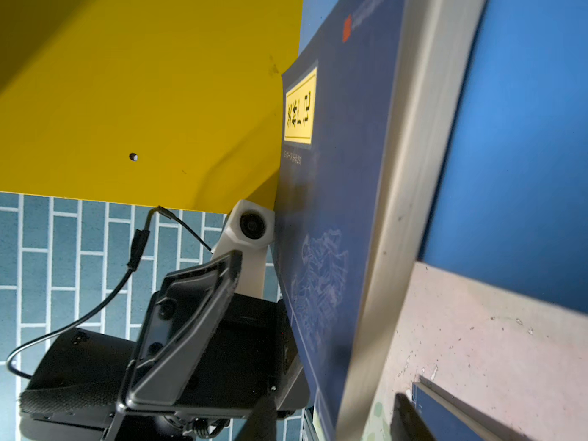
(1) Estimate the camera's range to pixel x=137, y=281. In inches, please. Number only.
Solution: 22.4
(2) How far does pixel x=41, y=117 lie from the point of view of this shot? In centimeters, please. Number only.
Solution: 23.8
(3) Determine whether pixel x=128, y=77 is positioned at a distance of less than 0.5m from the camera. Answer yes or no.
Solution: yes
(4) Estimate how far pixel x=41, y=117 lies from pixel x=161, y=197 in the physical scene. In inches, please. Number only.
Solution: 3.6
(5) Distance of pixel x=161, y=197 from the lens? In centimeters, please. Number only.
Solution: 25.6
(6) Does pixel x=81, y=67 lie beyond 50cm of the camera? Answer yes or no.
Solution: no
